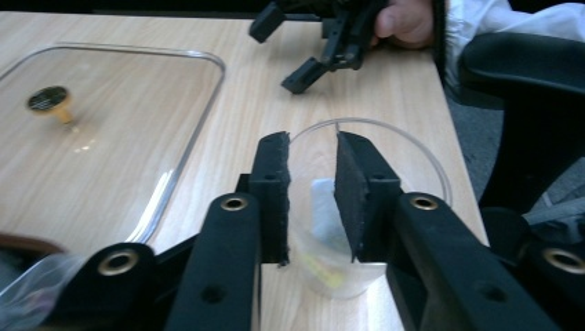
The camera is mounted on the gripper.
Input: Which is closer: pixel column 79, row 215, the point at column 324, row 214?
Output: The point at column 324, row 214 is in front.
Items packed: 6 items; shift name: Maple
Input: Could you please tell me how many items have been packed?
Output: 6 items
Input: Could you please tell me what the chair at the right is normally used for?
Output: It is normally used for sitting on.
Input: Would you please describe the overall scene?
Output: A black gripper is positioned over a clear cup on a light wooden table. To the left lies a transparent lid with a gold and black knob. At the top, a person's hand is near another black gripper, and part of a dark chair is visible on the right.
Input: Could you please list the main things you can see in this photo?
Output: Clear cup, transparent lid, table, grippers, hand, chair
